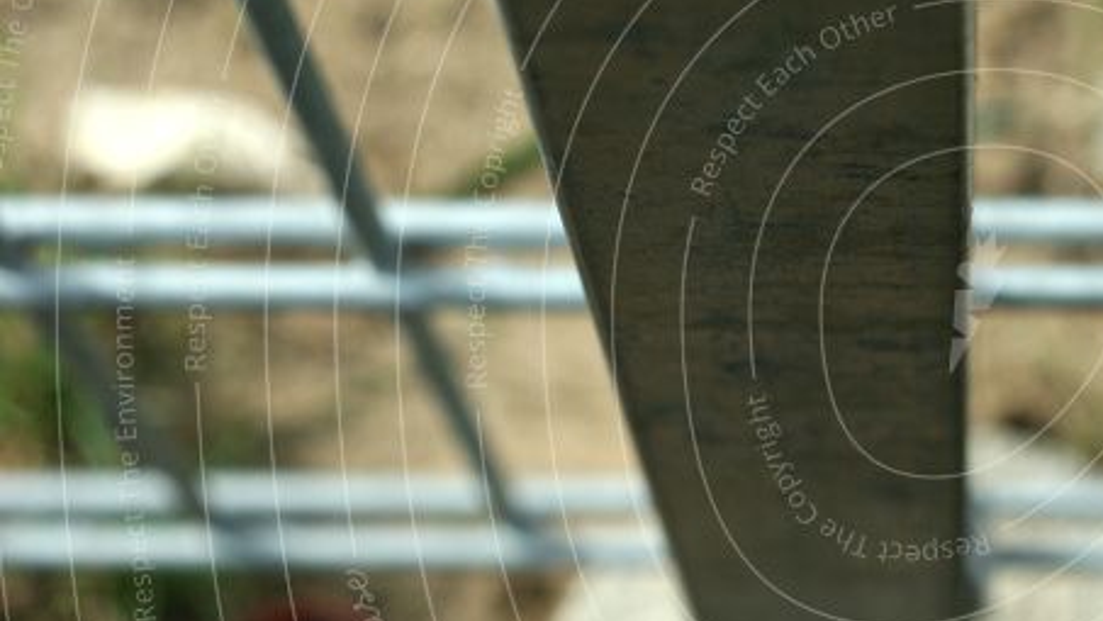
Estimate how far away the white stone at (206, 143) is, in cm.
67.9
